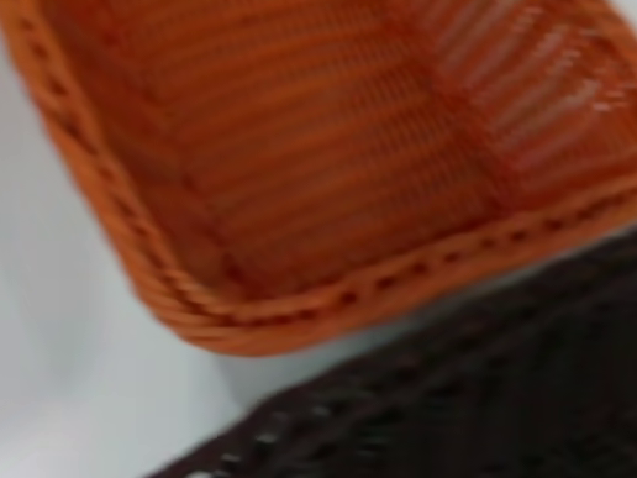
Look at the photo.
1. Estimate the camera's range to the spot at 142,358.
0.287 meters
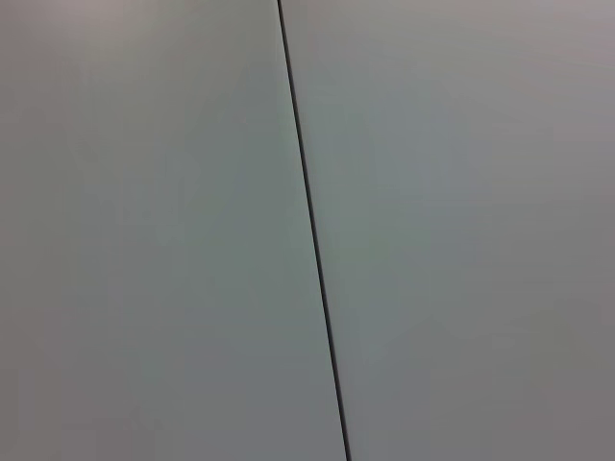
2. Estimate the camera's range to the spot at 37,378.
0.366 meters
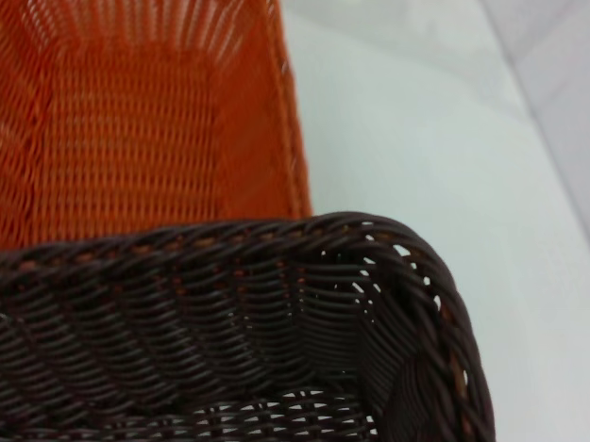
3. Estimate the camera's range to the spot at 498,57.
0.568 meters
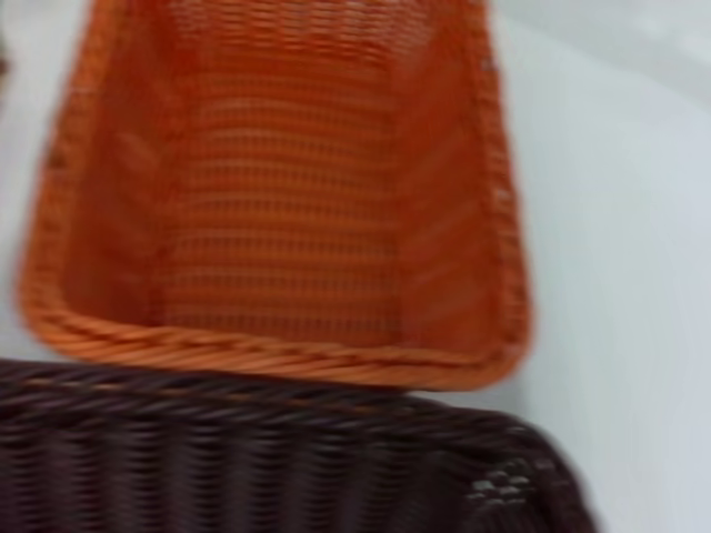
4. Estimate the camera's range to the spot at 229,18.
0.433 meters
